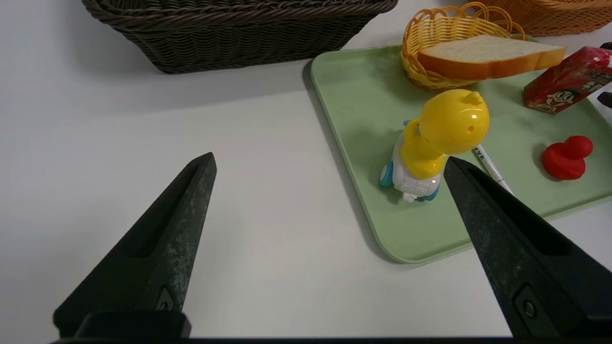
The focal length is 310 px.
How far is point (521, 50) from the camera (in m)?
0.33
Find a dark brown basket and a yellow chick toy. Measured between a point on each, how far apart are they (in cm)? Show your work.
Dark brown basket: pixel (196, 35), depth: about 28.7 cm
Yellow chick toy: pixel (442, 134), depth: about 24.3 cm
Difference across the image: about 23.3 cm
Depth difference = 28.7 - 24.3 = 4.4 cm
Distance = sqrt(difference across the image^2 + depth difference^2) = sqrt(23.3^2 + 4.4^2) = 23.7 cm
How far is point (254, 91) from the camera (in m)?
0.36
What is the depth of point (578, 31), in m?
0.51
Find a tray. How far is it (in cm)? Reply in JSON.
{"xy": [370, 97], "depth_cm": 37.9}
